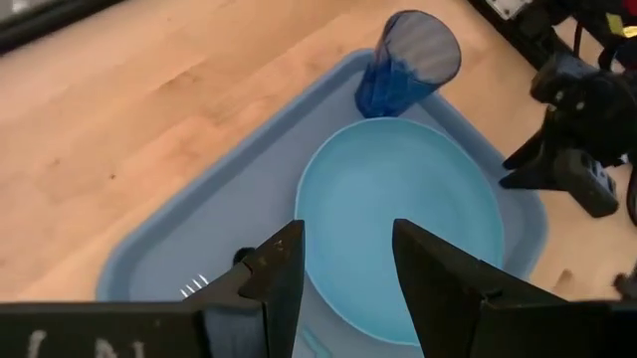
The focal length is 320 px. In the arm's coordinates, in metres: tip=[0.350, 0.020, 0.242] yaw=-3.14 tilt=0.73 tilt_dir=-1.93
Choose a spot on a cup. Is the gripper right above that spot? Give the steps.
Cup: pixel (396, 83)
Going straight down, the gripper lands at: (260, 272)
Gap right in the image ~ 0.114 m
Gap up in the image ~ 0.185 m
Image right, in the arm's axes = (cos(yaw), sin(yaw)) = (cos(-3.14), sin(-3.14)) = (-1.000, -0.002)
Image up, in the arm's axes = (-sin(yaw), cos(yaw)) = (0.002, -1.000)
Move = gap right * image right + gap up * image up = 0.114 * (-1.000, -0.002) + 0.185 * (0.002, -1.000) = (-0.114, -0.185) m
Target = tip + move = (0.350, 0.020) + (-0.114, -0.185) = (0.236, -0.165) m
Distance to move = sqrt((-0.114)**2 + (-0.185)**2) = 0.217 m
Lined up (within 0.02 m)? 0.217 >= 0.02, so no
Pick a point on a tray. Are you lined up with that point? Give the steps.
Tray: pixel (231, 209)
Going straight down, the gripper lands at: (260, 272)
Gap right in the image ~ -0.034 m
Gap up in the image ~ 0.064 m
Image right, in the arm's axes = (cos(yaw), sin(yaw)) = (cos(-3.14), sin(-3.14)) = (-1.000, -0.002)
Image up, in the arm's axes = (-sin(yaw), cos(yaw)) = (0.002, -1.000)
Move = gap right * image right + gap up * image up = -0.034 * (-1.000, -0.002) + 0.064 * (0.002, -1.000) = (0.034, -0.064) m
Target = tip + move = (0.350, 0.020) + (0.034, -0.064) = (0.384, -0.044) m
Distance to move = sqrt(0.034**2 + (-0.064)**2) = 0.072 m
Lined up (within 0.02 m)? 0.072 >= 0.02, so no
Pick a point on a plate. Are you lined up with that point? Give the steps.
Plate: pixel (388, 172)
Going straight down, the gripper lands at: (260, 272)
Gap right in the image ~ 0.145 m
Gap up in the image ~ 0.120 m
Image right, in the arm's axes = (cos(yaw), sin(yaw)) = (cos(-3.14), sin(-3.14)) = (-1.000, -0.002)
Image up, in the arm's axes = (-sin(yaw), cos(yaw)) = (0.002, -1.000)
Move = gap right * image right + gap up * image up = 0.145 * (-1.000, -0.002) + 0.120 * (0.002, -1.000) = (-0.145, -0.120) m
Target = tip + move = (0.350, 0.020) + (-0.145, -0.120) = (0.205, -0.100) m
Distance to move = sqrt((-0.145)**2 + (-0.120)**2) = 0.188 m
Lined up (within 0.02 m)? 0.188 >= 0.02, so no
